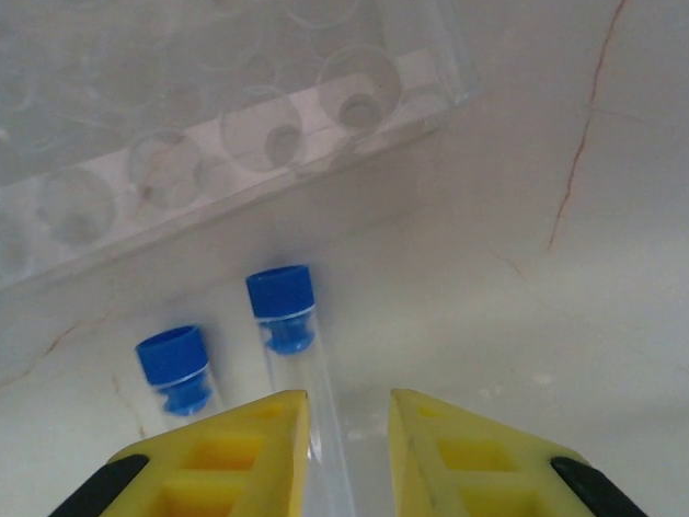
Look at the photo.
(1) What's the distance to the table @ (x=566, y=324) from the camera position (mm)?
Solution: 112 mm
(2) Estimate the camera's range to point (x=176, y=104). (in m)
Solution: 0.107 m
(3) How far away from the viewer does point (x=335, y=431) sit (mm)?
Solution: 119 mm
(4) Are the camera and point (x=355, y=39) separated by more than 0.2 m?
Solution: no
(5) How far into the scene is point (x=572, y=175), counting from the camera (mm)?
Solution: 107 mm
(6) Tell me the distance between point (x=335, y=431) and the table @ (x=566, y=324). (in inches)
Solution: 2.7 in
